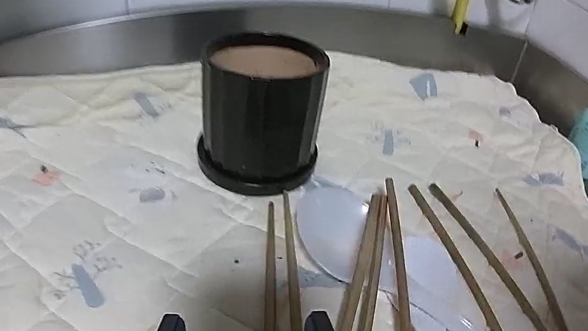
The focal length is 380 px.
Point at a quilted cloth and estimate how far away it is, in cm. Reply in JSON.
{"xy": [47, 239], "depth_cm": 28.2}
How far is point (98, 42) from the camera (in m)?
0.347
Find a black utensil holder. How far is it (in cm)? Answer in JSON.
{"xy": [263, 119], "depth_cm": 27.6}
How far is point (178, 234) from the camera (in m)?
0.294
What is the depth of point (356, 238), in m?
0.298
